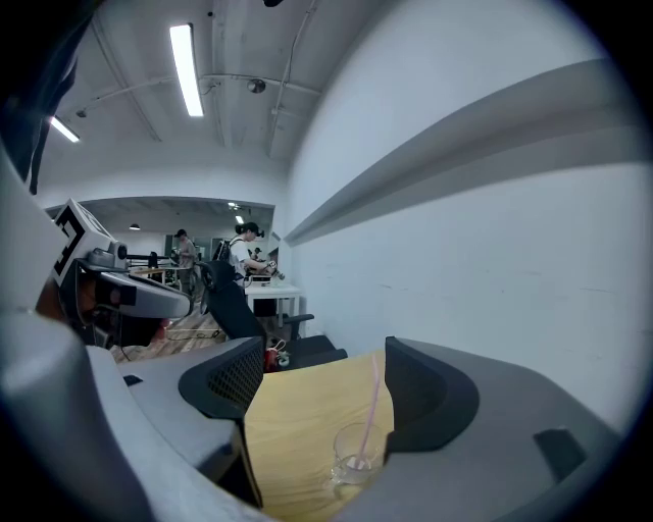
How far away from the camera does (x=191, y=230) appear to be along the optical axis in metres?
4.111

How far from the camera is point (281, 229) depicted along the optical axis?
3090 mm

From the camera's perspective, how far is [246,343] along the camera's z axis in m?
0.076

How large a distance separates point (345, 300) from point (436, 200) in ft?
2.630

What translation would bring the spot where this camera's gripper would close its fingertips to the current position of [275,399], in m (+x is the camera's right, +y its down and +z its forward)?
(-0.124, 0.316, 0.208)

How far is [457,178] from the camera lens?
0.401 m

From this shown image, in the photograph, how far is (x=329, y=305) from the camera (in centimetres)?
127.6

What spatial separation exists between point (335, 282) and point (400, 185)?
2.685ft

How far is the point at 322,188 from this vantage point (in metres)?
1.109

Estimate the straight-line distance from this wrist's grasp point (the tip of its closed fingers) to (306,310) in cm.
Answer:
183.0

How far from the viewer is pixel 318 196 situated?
1176mm

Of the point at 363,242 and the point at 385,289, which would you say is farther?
the point at 363,242

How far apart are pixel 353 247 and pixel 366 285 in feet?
0.917

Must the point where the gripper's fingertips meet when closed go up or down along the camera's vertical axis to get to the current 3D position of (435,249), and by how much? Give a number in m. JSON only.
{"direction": "up", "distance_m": 0.093}

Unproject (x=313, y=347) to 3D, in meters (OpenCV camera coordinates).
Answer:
(-0.087, 0.655, 1.063)

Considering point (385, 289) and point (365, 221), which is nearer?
point (385, 289)

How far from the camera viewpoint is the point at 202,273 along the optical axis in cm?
65.1

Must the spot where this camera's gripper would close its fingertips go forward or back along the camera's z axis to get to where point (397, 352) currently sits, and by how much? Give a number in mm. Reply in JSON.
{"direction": "back", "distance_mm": 32}

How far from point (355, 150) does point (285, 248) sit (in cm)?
252.9

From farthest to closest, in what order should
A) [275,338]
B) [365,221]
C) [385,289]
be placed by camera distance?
[275,338] > [365,221] > [385,289]

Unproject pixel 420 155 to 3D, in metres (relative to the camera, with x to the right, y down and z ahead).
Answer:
(0.366, -0.402, 0.467)

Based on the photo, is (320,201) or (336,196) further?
(320,201)

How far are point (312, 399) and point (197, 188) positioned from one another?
3696 mm

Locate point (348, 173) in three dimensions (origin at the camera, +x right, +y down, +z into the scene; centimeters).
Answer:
(12.4, -46.6, 76.1)

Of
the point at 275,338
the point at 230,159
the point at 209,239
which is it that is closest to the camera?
the point at 275,338

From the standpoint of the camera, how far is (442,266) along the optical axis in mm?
464

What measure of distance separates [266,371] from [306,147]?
237.5 cm
